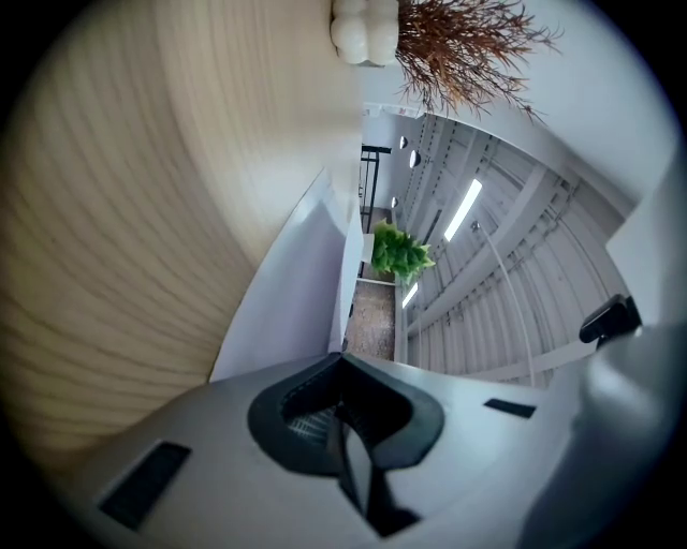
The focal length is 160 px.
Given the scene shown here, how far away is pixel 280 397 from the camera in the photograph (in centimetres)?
6.0

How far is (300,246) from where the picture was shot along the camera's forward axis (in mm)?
145

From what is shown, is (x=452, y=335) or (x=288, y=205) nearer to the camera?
(x=288, y=205)

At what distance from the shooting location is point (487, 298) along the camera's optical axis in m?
2.090

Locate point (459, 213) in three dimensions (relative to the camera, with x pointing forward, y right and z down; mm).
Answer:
(2254, 1924, -996)

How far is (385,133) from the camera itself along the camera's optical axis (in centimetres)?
412.0

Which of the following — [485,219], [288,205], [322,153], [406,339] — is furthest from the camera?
[406,339]

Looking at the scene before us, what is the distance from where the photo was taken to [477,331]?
2.180 metres

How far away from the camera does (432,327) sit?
11.928 feet

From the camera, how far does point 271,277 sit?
0.385 feet

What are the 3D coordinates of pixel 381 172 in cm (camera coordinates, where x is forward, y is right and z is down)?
(499.3, 132.0, -353.4)

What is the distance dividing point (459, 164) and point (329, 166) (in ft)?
15.253

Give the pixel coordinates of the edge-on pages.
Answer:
[290, 299]

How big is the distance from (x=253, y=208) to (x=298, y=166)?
7.0 cm

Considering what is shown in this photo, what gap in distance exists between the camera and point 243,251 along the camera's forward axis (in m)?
0.079

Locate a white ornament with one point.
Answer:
[365, 28]

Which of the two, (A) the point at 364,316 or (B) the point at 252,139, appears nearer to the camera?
(B) the point at 252,139

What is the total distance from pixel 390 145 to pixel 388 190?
1.583m

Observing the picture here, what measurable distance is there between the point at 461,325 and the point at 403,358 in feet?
6.781
